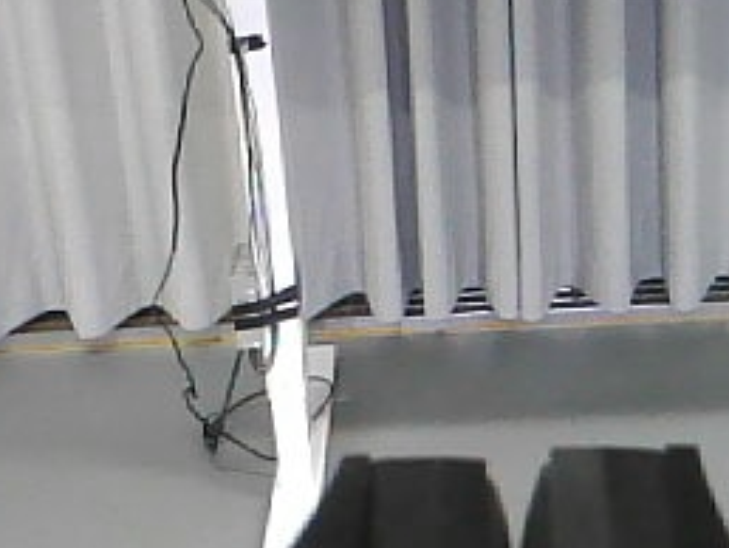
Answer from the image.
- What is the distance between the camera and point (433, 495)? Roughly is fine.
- 0.1 m
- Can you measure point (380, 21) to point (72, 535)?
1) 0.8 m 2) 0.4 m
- 1
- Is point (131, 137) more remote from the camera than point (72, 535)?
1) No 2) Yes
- 2
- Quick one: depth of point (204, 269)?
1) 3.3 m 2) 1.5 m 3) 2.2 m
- 3
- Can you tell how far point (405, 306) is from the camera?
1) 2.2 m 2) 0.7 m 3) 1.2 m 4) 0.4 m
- 1
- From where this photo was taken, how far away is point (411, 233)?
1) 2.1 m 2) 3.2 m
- 1
